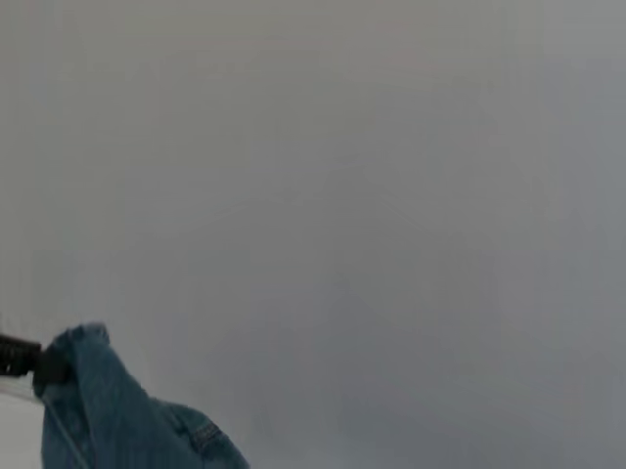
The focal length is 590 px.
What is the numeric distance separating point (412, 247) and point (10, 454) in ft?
1.53

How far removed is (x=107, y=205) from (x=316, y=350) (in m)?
0.25

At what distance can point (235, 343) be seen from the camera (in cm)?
51.8

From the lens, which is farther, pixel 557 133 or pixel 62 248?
pixel 62 248

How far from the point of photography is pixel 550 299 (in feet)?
1.23

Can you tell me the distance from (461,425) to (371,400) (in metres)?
0.07

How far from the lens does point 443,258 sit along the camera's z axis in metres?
0.41

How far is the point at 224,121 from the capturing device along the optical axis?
47.5 cm

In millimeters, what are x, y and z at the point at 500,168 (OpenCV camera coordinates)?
(114, -43, 377)

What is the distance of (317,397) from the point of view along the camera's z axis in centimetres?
48.1

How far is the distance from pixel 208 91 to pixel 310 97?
0.09 m

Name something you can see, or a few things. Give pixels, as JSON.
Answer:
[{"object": "raised denim", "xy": [109, 411]}]

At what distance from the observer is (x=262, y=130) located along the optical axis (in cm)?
45.8

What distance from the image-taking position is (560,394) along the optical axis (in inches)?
14.74

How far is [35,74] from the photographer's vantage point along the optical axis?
1.873 feet

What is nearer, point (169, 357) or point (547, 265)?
point (547, 265)

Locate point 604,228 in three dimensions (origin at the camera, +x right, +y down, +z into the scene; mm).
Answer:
(168, -5, 351)
